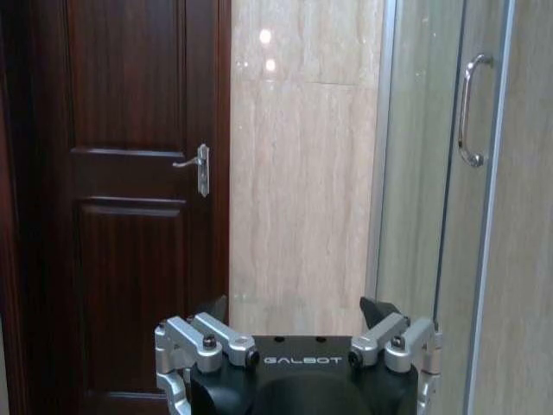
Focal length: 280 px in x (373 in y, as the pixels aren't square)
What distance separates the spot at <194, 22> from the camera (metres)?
roughly 1.000 m
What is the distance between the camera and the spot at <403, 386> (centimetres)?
roughly 11.6 cm
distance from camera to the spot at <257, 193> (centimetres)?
roughly 97.4 cm
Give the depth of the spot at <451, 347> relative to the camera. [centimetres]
roughly 57.5 cm
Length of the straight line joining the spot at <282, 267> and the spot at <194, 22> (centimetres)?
roughly 72.4 cm
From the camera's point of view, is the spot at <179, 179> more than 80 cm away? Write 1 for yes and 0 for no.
1
